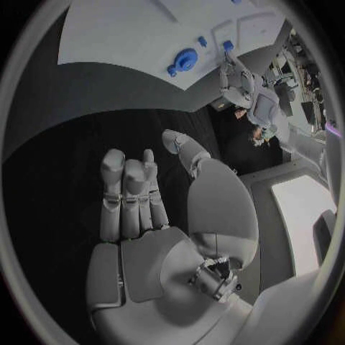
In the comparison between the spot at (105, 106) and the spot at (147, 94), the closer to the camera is the spot at (105, 106).
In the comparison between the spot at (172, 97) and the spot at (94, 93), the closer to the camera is the spot at (94, 93).
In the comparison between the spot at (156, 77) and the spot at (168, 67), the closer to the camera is the spot at (168, 67).
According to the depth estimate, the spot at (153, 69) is 172 millimetres from the camera.
